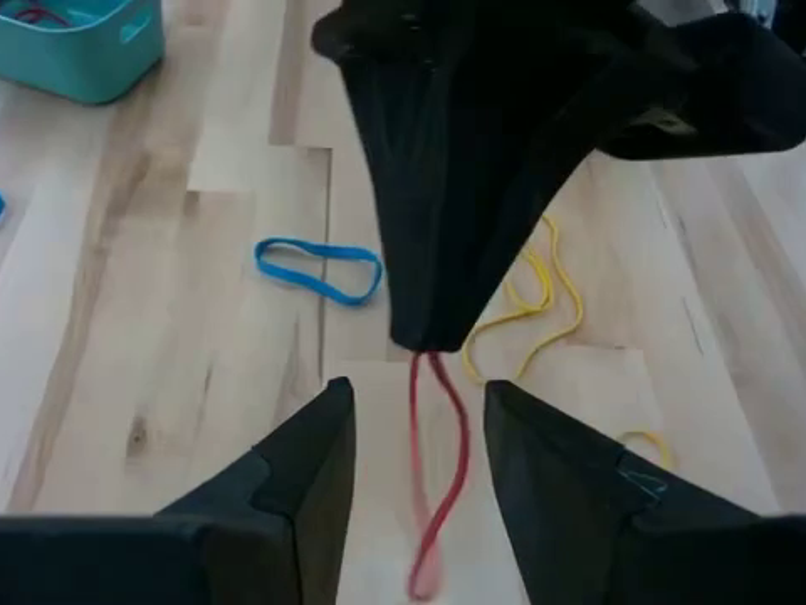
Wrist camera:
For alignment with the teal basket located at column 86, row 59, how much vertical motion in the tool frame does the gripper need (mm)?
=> 85 mm up.
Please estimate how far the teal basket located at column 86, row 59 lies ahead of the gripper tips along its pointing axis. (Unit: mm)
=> 262 mm.
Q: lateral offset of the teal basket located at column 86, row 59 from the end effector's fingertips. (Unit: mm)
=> 185 mm left.
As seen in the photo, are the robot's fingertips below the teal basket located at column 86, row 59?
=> Yes.
